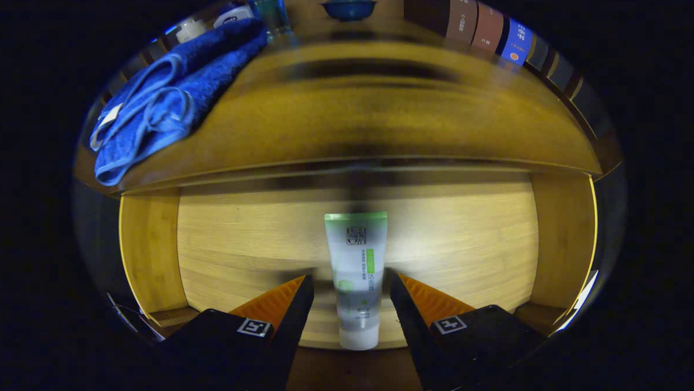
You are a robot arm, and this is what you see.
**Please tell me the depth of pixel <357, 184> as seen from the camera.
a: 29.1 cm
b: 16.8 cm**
b

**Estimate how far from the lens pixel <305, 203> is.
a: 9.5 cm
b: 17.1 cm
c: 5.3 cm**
b

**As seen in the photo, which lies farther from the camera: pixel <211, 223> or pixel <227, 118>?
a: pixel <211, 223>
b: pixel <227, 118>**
a

